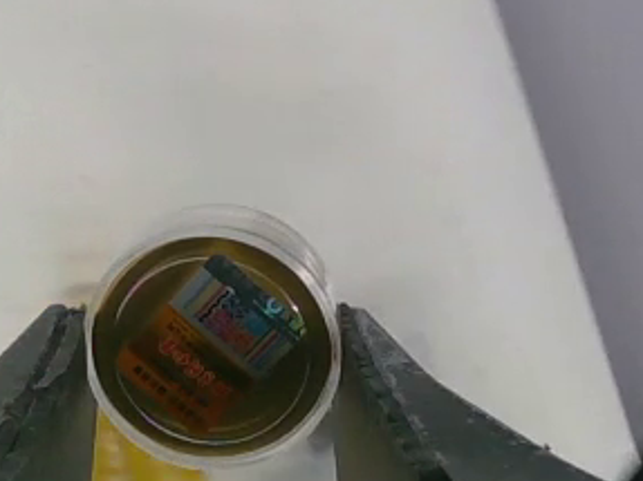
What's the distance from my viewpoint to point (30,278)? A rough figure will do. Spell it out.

Three hundred millimetres

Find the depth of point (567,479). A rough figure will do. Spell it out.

Eighty millimetres

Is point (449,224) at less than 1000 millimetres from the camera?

Yes

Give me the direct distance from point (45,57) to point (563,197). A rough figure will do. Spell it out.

Five hundred fifteen millimetres

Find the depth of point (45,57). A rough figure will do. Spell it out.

Three hundred thirty millimetres

